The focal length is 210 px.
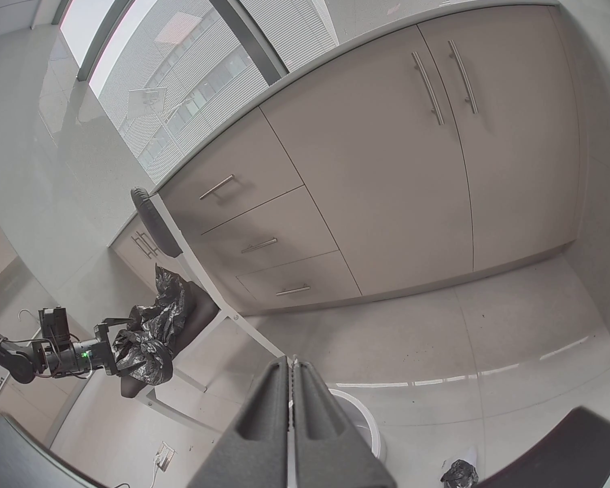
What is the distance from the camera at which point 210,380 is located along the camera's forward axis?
0.842 m

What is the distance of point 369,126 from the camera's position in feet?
1.327

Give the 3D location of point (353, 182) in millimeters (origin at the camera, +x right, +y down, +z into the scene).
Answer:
(117, -147, 490)

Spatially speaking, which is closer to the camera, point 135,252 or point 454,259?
point 454,259

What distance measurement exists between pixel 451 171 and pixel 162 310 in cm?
87.1

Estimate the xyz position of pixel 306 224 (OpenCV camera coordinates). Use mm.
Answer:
(6, -54, 593)

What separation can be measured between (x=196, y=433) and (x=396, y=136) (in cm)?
122.9

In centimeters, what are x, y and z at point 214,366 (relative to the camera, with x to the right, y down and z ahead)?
(-45.1, 62.5, 90.9)

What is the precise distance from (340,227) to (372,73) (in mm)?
375

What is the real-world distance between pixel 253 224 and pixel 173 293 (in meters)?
0.323

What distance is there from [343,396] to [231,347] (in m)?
0.803

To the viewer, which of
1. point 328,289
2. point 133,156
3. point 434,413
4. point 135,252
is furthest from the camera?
point 133,156

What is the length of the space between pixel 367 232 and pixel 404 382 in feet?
1.487

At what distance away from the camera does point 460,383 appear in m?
0.431

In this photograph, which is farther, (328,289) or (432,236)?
(328,289)

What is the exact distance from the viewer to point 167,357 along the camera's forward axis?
15.20 inches

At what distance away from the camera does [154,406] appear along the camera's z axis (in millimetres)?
387

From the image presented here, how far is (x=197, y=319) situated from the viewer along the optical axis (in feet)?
1.617

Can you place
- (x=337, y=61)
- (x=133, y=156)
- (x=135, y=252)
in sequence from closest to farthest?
(x=337, y=61) → (x=135, y=252) → (x=133, y=156)

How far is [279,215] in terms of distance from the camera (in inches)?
23.37

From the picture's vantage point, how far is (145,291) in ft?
3.561

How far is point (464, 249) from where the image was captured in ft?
1.707

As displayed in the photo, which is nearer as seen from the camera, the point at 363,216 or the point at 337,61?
the point at 337,61
